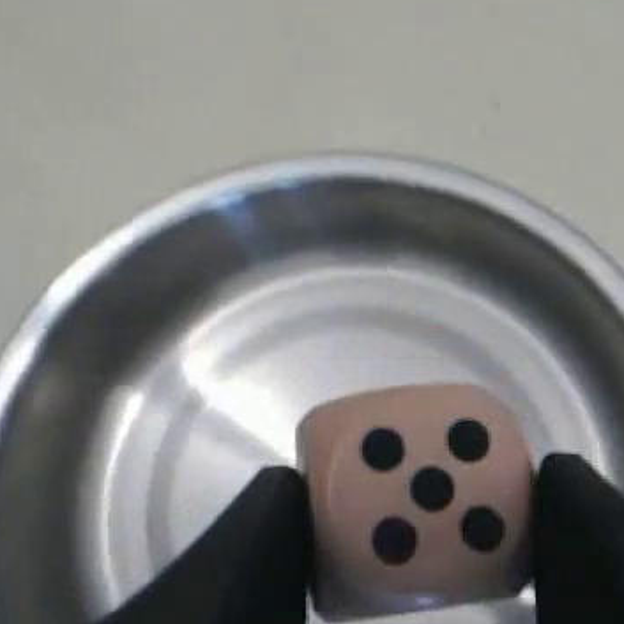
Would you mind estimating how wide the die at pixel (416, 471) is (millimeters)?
29 mm
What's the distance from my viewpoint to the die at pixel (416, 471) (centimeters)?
11.4 cm
